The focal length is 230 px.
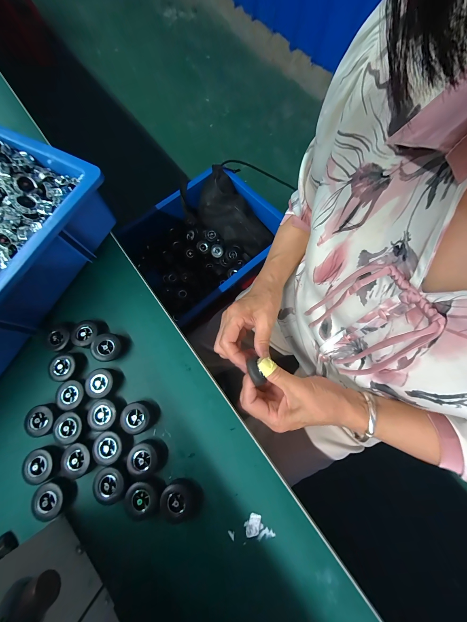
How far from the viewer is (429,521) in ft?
3.894

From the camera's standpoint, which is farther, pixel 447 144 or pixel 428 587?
pixel 428 587

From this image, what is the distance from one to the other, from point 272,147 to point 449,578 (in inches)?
87.04

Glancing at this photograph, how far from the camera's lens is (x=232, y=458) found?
0.914ft

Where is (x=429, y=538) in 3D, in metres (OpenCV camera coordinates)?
(0.957, 1.111, 1.121)

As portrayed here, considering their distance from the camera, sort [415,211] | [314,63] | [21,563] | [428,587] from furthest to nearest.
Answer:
[314,63] → [428,587] → [21,563] → [415,211]

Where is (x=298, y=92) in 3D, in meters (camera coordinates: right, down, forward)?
(0.403, -1.347, 1.414)

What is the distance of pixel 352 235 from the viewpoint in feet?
0.778

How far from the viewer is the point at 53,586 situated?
0.635 feet

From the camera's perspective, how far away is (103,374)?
29.7 cm

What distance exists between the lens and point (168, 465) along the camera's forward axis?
0.277 metres

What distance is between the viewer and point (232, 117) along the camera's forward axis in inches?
56.83

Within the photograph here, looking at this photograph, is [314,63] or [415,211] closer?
[415,211]

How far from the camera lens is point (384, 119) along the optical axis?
188 millimetres

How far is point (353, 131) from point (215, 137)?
5.275 feet

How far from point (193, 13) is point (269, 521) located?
9.186ft

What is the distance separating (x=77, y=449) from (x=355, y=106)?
457 millimetres

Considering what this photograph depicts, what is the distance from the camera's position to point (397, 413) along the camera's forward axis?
11.59 inches

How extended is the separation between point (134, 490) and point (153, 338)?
0.178m

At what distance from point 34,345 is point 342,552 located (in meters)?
1.575

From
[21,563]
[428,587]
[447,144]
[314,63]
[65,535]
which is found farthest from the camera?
[314,63]

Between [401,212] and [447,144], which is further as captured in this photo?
[401,212]

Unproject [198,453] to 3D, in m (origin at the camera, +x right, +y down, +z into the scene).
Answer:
(-0.043, 0.176, 0.283)
